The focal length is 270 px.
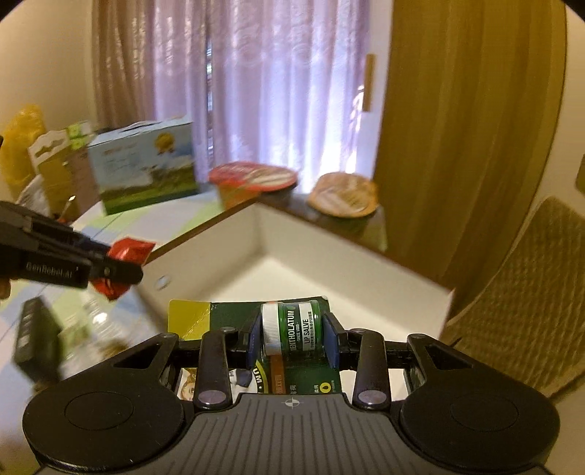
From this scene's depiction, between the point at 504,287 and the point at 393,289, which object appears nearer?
the point at 393,289

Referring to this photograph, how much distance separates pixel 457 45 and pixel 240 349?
0.681m

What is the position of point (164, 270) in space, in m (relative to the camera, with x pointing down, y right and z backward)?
(0.024, -0.172, -0.343)

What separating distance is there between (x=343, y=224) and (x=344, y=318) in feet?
0.531

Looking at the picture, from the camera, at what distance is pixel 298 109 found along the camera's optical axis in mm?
1273

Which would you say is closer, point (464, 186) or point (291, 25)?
point (464, 186)

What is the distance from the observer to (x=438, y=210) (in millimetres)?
641

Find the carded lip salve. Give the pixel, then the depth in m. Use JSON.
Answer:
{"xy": [296, 330], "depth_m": 0.127}

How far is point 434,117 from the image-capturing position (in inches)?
19.82

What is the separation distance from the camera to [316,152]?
1.392 m

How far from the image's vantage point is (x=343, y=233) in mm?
368

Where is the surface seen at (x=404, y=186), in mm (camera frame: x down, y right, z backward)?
(-165, 282, -624)

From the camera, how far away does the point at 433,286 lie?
11.89 inches

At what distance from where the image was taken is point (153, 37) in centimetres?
107.3

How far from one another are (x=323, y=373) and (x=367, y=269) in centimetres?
25.3

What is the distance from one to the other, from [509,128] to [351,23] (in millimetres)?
941

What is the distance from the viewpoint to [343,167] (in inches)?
55.70

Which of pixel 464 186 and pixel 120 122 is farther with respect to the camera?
pixel 120 122
